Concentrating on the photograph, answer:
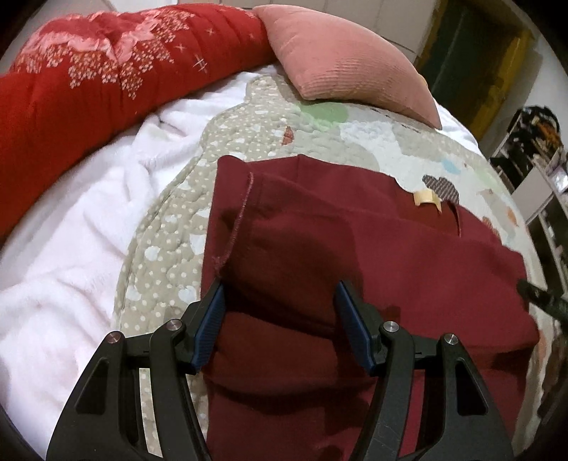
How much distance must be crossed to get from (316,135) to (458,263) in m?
0.213

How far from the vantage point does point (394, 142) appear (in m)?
0.285

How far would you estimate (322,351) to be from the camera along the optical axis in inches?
4.23

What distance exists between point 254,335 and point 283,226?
0.066m

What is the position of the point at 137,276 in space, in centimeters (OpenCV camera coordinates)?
(-9.2, 2.8, 11.7)

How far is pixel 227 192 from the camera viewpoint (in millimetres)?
140

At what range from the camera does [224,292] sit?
0.355 ft

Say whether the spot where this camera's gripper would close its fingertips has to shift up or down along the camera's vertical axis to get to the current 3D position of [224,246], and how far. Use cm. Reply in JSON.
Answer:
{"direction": "up", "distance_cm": 2.6}

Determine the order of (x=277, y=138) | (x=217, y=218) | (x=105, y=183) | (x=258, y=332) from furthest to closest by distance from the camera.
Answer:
(x=277, y=138) → (x=105, y=183) → (x=217, y=218) → (x=258, y=332)

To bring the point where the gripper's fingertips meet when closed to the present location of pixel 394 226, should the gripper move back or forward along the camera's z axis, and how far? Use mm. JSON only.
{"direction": "forward", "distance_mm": 25}

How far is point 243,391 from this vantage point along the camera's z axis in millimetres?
90

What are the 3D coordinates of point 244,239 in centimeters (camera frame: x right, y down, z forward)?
(-2.1, 0.5, 12.2)

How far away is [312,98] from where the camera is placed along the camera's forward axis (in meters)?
0.261

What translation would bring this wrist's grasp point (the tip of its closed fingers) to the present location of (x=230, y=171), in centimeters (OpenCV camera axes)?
(-3.4, -7.6, 1.4)

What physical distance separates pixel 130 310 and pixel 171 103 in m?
0.281

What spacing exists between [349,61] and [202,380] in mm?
401

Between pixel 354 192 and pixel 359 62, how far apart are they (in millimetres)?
246

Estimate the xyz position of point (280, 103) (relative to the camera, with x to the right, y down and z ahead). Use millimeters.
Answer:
(0, -186, 277)

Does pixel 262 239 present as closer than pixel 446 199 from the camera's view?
Yes

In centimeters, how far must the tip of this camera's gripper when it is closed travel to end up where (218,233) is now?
5.1

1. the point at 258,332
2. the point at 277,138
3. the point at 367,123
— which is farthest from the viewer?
the point at 367,123

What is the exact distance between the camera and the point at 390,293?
0.128 meters

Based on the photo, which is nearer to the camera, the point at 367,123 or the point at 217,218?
the point at 217,218

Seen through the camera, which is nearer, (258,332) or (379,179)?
(258,332)

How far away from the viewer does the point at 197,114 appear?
24.3cm

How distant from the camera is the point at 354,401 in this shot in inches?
3.67

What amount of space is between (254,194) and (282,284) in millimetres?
57
